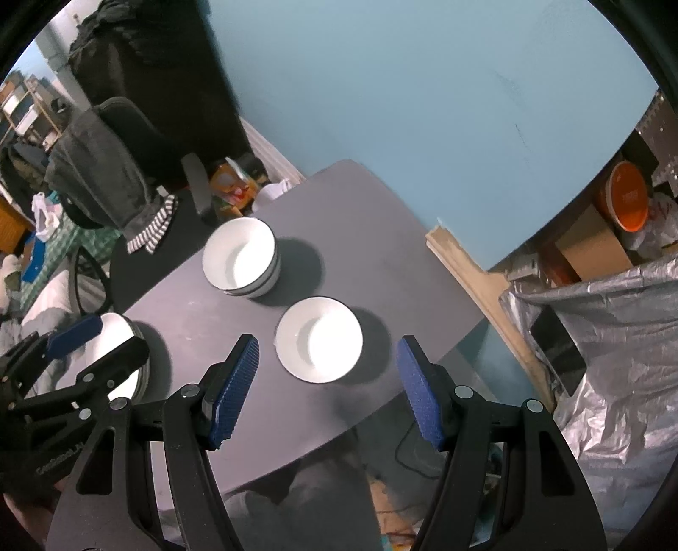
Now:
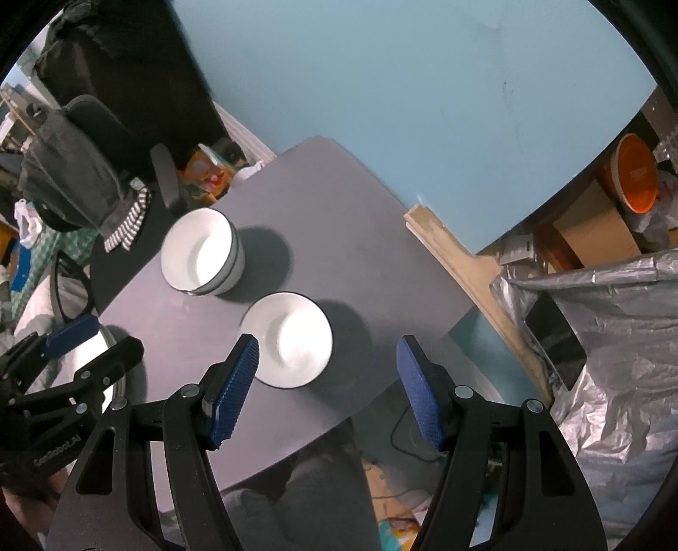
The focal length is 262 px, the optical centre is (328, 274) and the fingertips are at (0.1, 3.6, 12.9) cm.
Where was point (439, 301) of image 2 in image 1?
[453, 313]
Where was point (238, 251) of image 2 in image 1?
[278, 258]
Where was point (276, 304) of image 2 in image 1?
[310, 308]
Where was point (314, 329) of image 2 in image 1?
[345, 331]
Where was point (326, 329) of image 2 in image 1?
[357, 330]
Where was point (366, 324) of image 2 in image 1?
[388, 330]
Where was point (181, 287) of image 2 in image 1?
[221, 286]
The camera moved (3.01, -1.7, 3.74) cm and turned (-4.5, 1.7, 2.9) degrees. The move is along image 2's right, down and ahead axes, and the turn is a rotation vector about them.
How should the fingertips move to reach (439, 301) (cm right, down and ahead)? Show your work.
In image 1: (453, 313)
Lens distortion: small
With the camera's turn undone = (453, 313) rotated by (4.5, -1.7, -2.9) degrees = (444, 286)
Shift in y = 286 - 301 = -15 px
Pixels from centre = 286 - 274 = 12 px
Depth = (focal length × move down - pixels from centre × move ahead) / shift = (262 × (-1.7) - 12 × 3.74) / (-15) = (-445.4 - 44.88) / (-15) = -490.28 / (-15) = 32.7 cm
Right of the camera ≈ 14.9 cm
Down from the camera ≈ 3.7 cm
Offset = (right, down, depth) - fingertips = (14.9, 3.7, 32.7) - (0.1, 3.6, 12.9) = (14.8, 0.1, 19.8) cm
Between the fingers? no
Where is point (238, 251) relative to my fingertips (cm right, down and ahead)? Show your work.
In image 1: (278, 258)
Lens distortion: too large to triangulate
Depth ≈ 30.6 cm
Right of the camera ≈ -10.9 cm
Down from the camera ≈ -2.7 cm
Offset = (right, down, depth) - fingertips = (-10.9, -2.7, 30.6) - (0.1, 3.6, 12.9) = (-11.0, -6.3, 17.7) cm
Between the fingers? no
